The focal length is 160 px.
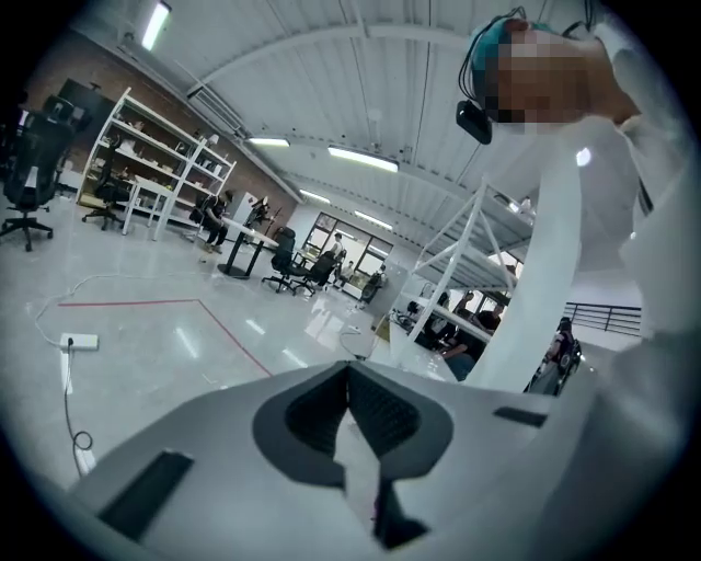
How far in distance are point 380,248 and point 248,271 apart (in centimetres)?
343.5

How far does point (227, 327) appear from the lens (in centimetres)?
121.9

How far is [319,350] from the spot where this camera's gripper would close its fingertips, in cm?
177.1

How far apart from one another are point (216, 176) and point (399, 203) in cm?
440.1

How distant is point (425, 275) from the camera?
2340 mm

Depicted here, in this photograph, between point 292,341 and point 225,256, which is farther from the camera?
point 225,256

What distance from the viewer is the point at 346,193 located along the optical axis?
172.21 inches

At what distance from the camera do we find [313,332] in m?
2.029

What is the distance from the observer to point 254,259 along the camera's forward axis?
2476 millimetres

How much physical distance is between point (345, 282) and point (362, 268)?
0.603 metres

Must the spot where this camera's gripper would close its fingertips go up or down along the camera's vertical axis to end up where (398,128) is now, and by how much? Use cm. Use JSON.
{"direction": "up", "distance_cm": 201.1}

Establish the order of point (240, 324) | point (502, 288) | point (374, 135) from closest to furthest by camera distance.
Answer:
1. point (502, 288)
2. point (240, 324)
3. point (374, 135)

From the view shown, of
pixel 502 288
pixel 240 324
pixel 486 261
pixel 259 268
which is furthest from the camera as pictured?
pixel 259 268

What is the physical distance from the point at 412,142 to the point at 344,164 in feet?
5.726

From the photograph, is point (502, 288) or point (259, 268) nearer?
point (502, 288)

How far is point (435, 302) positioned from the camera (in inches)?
32.90

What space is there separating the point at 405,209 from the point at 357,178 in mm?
1393

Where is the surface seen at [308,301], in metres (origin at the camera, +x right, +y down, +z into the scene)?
(-0.753, 0.424, 3.057)

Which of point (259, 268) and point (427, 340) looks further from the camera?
point (259, 268)

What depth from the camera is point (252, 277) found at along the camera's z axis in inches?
103.45

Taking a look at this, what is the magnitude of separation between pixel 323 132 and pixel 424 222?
10.079 ft

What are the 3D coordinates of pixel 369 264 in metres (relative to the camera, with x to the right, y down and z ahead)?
(0.616, -0.429, 4.669)

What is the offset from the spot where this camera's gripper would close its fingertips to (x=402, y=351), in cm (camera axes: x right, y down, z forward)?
(30.2, 35.6, 76.3)

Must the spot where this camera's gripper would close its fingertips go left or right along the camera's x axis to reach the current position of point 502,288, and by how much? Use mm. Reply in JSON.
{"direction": "right", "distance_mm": 1205}

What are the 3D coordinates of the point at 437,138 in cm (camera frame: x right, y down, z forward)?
(108.8, -171.8, 149.5)

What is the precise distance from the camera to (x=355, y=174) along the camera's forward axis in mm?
3339

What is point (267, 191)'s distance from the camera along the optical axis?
4725mm
